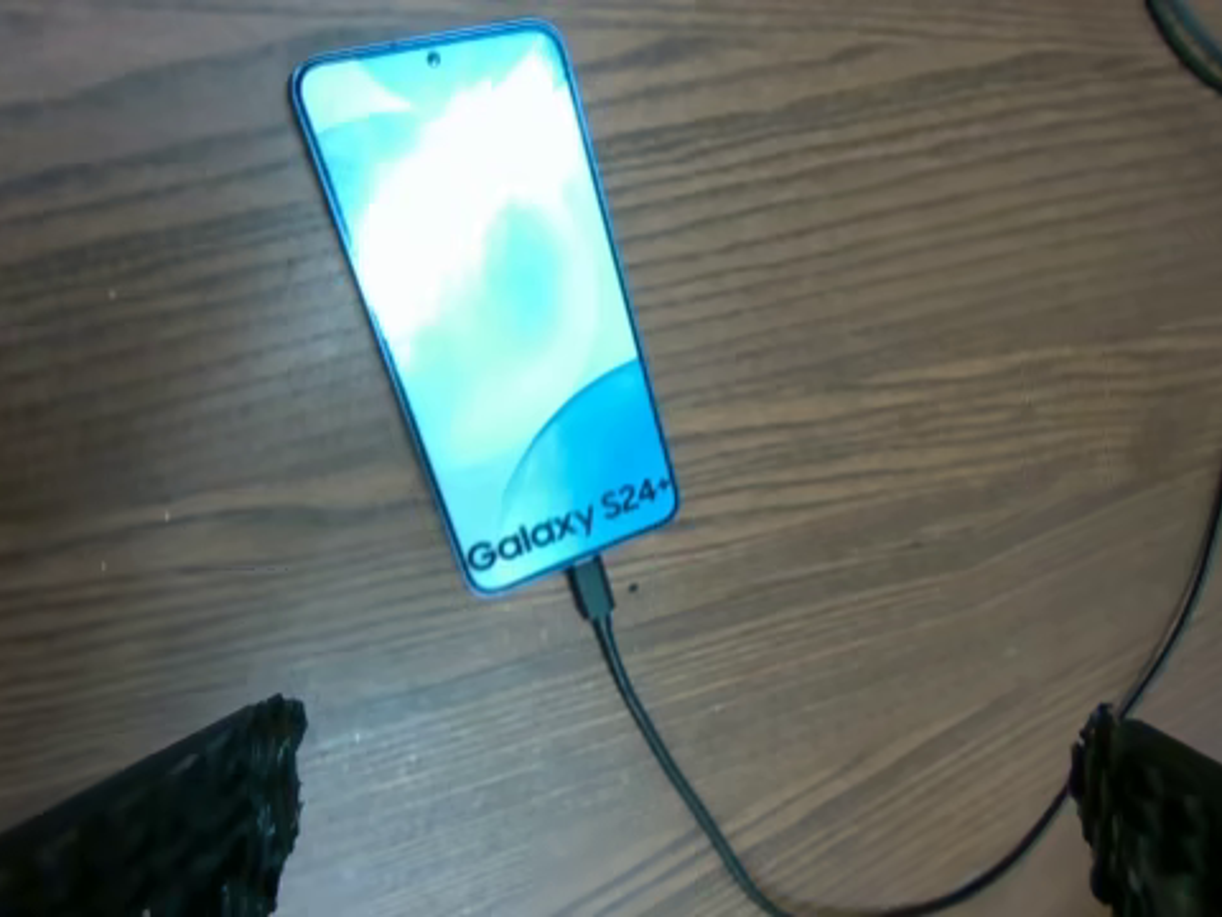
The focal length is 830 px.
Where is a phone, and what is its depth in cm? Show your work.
Position in the image: (444, 126)
Opposite edges: (376, 335), (614, 252)
Span in the image = √((614 − 376)² + (335 − 252)²) = 252 px
True span ≈ 7.4 cm
Distance = focal length × true span ÷ span in the image = 830 × 7.4 ÷ 252 = 24.4 cm
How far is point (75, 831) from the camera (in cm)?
6.5
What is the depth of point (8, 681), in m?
0.213
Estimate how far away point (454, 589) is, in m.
0.261
